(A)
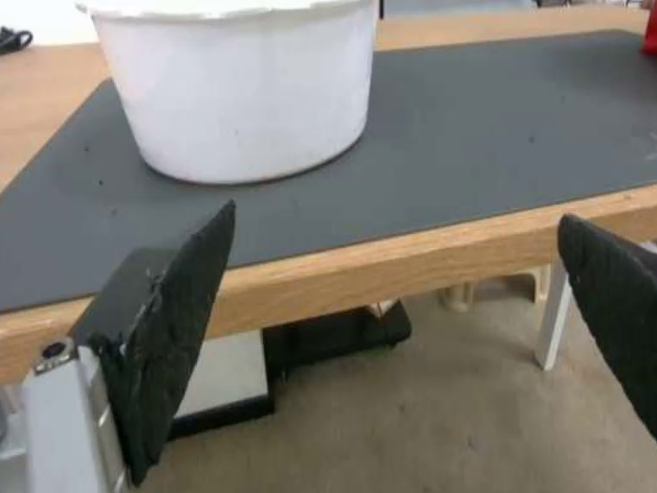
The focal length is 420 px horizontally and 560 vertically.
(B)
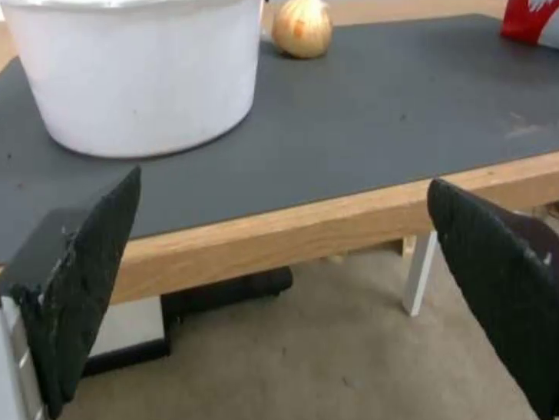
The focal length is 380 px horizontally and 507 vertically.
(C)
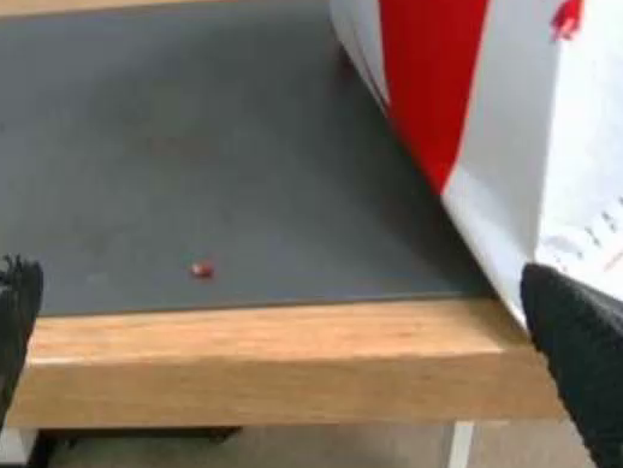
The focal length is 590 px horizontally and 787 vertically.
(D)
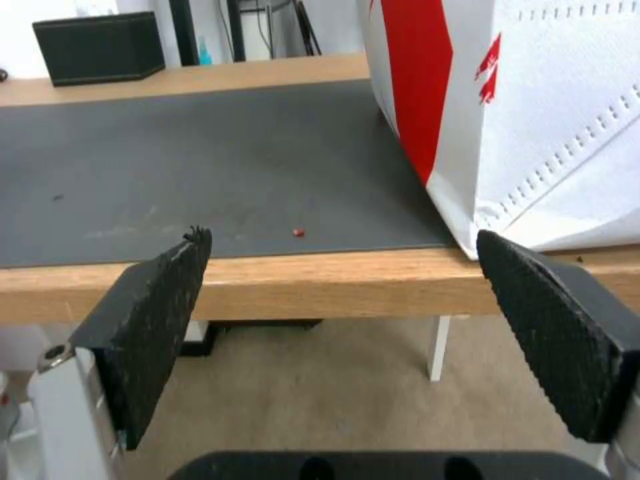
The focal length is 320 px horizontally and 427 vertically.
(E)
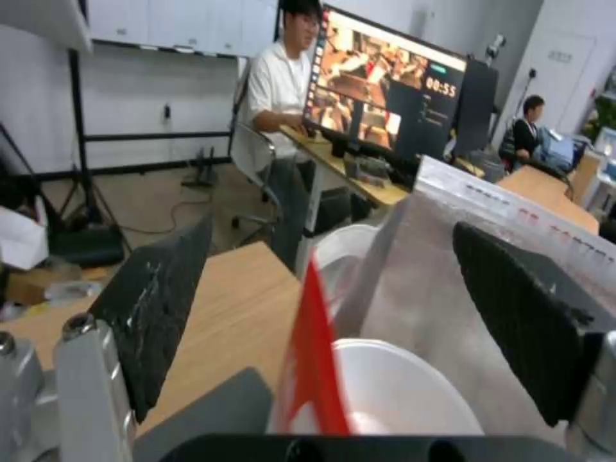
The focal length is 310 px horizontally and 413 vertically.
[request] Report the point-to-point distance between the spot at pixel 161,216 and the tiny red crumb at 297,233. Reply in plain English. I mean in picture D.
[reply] That's roughly 12 centimeters.
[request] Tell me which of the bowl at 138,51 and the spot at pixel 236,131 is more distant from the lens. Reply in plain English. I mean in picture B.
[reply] The spot at pixel 236,131 is the more distant one.
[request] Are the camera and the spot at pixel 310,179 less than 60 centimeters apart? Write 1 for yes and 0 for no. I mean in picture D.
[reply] 1
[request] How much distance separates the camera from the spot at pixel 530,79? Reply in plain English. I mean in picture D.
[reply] 17 centimeters or so.
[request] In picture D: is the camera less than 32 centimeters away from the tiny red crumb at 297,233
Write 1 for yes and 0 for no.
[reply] 1
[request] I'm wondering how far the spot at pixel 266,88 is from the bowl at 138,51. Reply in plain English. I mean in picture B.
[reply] Around 18 centimeters.
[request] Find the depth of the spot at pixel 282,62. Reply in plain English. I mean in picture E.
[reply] Roughly 191 centimeters from the viewpoint.
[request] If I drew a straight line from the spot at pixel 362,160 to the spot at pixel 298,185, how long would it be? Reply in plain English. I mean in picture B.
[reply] Estimated: 6 centimeters.
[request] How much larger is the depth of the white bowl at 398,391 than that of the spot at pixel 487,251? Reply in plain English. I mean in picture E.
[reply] 28 centimeters farther.
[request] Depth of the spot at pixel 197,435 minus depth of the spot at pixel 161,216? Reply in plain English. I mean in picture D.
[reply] By about 70 centimeters.
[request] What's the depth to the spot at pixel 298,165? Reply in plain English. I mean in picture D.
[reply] 33 centimeters or so.
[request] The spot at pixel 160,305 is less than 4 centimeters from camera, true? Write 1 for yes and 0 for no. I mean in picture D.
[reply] 0
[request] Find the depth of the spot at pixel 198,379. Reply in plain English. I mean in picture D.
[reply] Roughly 111 centimeters from the viewpoint.
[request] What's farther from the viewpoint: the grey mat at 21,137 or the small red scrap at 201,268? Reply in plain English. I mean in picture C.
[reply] The grey mat is more distant.
